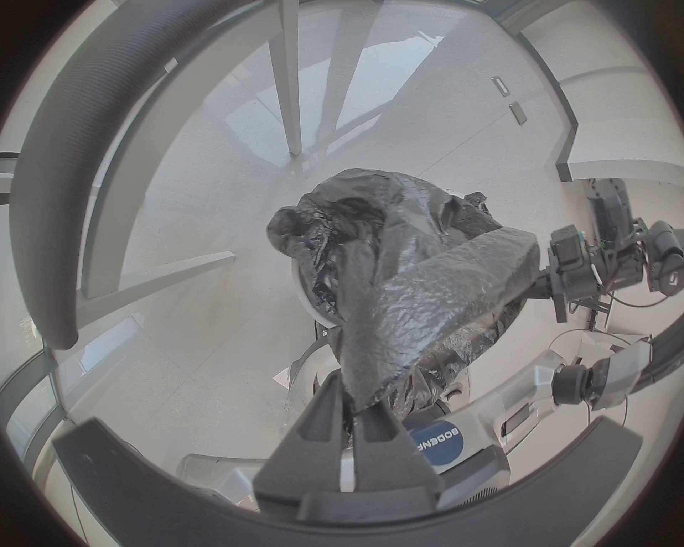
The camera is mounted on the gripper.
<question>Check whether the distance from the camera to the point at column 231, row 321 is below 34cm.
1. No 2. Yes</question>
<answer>1.</answer>
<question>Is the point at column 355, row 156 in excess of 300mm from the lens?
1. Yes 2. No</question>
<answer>1.</answer>
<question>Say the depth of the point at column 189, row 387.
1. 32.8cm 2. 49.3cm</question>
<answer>2.</answer>
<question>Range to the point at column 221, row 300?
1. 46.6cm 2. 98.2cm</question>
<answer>1.</answer>
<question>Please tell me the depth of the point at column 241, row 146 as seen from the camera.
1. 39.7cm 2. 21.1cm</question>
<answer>1.</answer>
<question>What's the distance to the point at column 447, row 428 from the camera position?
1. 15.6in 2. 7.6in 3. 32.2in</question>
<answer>2.</answer>
